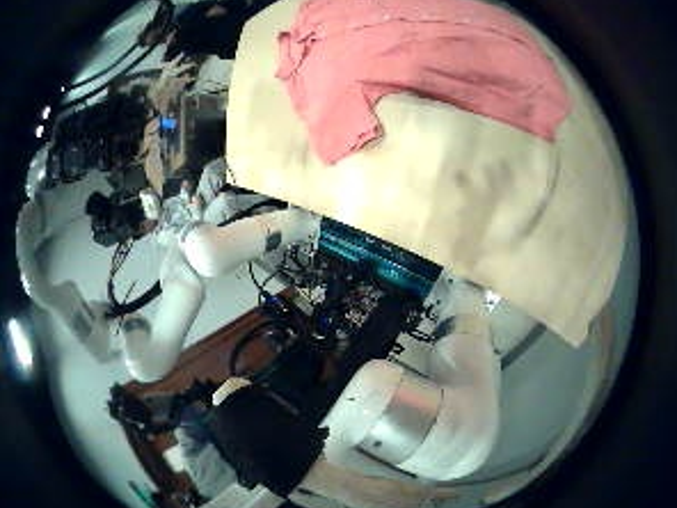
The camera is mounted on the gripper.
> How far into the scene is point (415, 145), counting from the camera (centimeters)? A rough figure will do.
About 24 cm.
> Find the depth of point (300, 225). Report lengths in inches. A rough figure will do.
I'd estimate 18 in.
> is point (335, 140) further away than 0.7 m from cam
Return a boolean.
false
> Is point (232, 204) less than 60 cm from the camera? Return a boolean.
false
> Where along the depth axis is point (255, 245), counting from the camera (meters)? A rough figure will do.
Somewhere near 0.34 m.
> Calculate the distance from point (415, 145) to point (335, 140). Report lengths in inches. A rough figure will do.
My estimate is 6 in.
